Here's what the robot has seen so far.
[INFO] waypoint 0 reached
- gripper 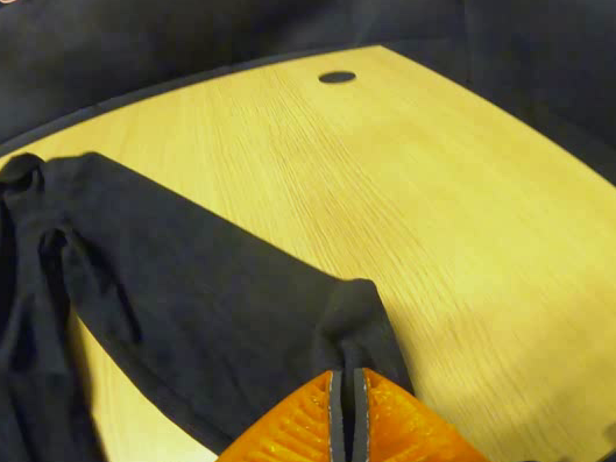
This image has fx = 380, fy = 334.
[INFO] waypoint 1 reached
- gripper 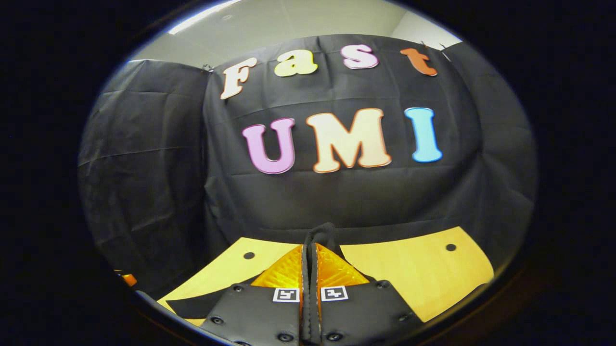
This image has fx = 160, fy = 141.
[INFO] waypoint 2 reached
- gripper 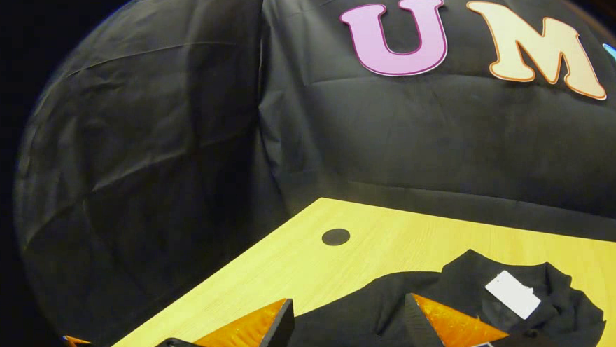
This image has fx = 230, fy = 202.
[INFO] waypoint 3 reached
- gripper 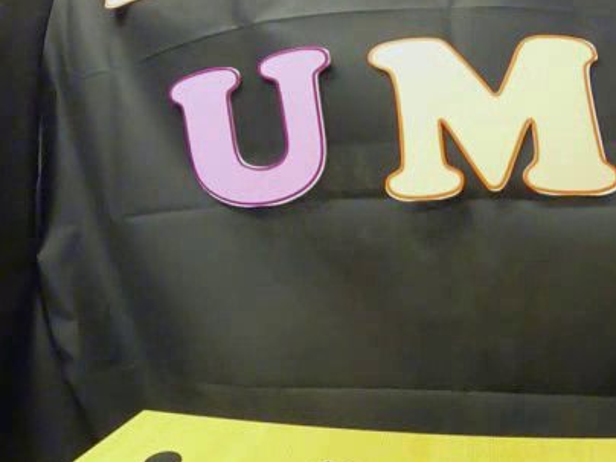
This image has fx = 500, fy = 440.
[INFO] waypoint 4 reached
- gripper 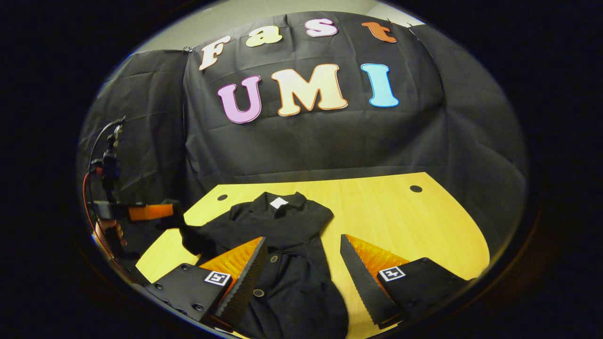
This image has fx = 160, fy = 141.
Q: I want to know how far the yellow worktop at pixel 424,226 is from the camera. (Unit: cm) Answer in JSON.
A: {"estimate_cm": 29.9}
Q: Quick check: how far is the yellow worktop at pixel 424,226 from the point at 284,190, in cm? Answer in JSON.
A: {"estimate_cm": 51.1}
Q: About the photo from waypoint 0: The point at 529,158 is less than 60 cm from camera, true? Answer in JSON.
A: {"estimate": true}
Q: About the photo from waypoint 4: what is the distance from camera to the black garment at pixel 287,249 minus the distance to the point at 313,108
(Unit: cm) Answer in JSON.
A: {"estimate_cm": -32.7}
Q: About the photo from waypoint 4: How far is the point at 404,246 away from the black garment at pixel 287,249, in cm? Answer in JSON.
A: {"estimate_cm": 27.3}
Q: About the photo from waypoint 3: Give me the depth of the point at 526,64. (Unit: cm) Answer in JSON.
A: {"estimate_cm": 65.8}
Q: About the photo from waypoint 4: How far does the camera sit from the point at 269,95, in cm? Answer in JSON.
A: {"estimate_cm": 65.0}
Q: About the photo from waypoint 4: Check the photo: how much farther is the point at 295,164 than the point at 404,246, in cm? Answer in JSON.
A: {"estimate_cm": 54.5}
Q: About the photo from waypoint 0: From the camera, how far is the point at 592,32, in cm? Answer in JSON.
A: {"estimate_cm": 46.3}
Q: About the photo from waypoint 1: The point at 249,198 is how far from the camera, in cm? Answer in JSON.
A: {"estimate_cm": 80.9}
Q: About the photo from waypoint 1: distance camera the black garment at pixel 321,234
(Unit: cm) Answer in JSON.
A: {"estimate_cm": 16.6}
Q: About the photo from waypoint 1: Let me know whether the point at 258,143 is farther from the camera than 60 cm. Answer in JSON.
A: {"estimate": true}
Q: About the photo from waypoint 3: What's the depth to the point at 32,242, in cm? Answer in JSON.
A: {"estimate_cm": 89.1}
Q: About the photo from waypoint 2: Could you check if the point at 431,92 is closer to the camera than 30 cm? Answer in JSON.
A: {"estimate": false}
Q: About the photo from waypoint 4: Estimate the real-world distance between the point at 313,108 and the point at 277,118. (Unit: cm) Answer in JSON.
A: {"estimate_cm": 18.6}
